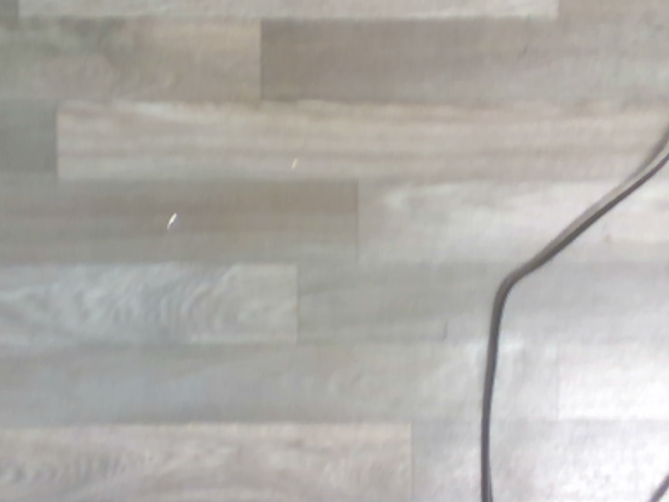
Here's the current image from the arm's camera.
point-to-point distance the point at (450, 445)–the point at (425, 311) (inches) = 4.5
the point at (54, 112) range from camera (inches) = 33.3
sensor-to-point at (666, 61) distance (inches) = 34.7
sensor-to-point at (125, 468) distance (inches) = 33.4
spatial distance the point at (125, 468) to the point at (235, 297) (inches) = 6.6
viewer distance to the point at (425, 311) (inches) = 34.1
